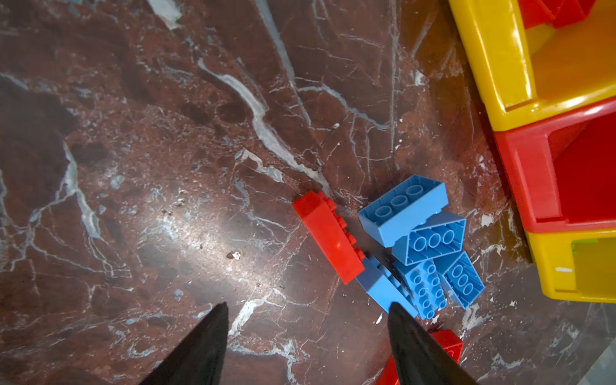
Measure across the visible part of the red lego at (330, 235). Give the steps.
Real size ≈ 2.5 cm
Opposite edges: (317, 244), (346, 225)
Size in the image = √((346 − 317)² + (244 − 225)²) = 35 px
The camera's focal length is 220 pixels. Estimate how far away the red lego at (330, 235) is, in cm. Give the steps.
Depth = focal length × real size / size in the image = 220 × 2.5 / 35 = 15.7 cm
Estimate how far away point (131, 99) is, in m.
0.124
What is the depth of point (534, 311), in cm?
32.6
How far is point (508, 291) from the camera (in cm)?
29.1
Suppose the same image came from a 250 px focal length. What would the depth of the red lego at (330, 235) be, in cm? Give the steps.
Depth = focal length × real size / size in the image = 250 × 2.5 / 35 = 17.9 cm
